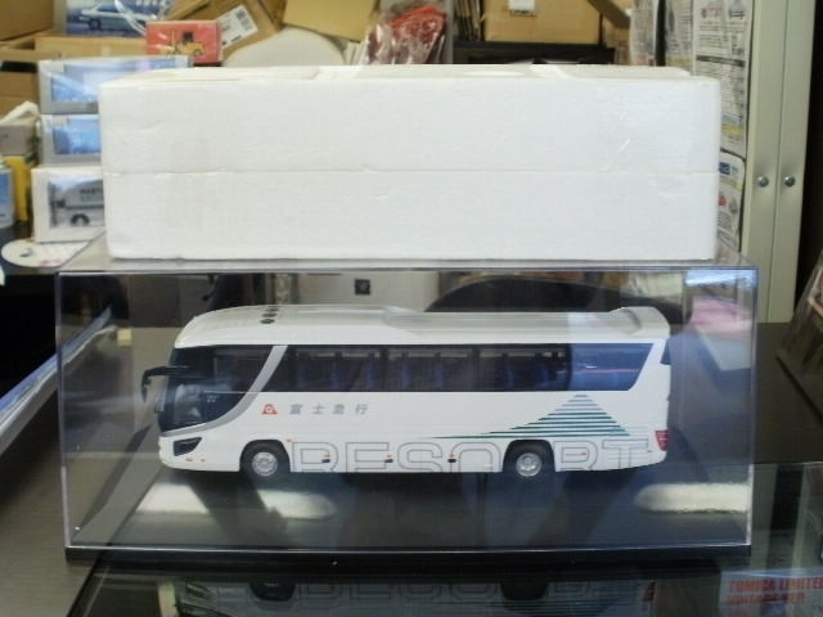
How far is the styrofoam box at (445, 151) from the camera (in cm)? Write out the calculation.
Opposite edges: (102, 162), (719, 162)
True span: about 32.3 cm
Span in the image = 719 - 102 = 617 px
Focal length: about 1050 px
Distance = focal length * true span / span in the image = 1050 * 32.3 / 617 = 55.0 cm
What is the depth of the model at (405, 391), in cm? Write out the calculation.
Opposite edges: (140, 391), (670, 391)
True span: about 29.9 cm
Span in the image = 670 - 140 = 530 px
Distance = focal length * true span / span in the image = 1050 * 29.9 / 530 = 59.2 cm
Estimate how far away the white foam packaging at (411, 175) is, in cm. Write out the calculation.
Opposite edges: (100, 163), (718, 163)
True span: about 32.3 cm
Span in the image = 718 - 100 = 618 px
Distance = focal length * true span / span in the image = 1050 * 32.3 / 618 = 54.9 cm
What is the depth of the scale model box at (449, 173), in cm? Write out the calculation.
Opposite edges: (100, 161), (716, 161)
True span: about 32.2 cm
Span in the image = 716 - 100 = 616 px
Distance = focal length * true span / span in the image = 1050 * 32.2 / 616 = 54.9 cm
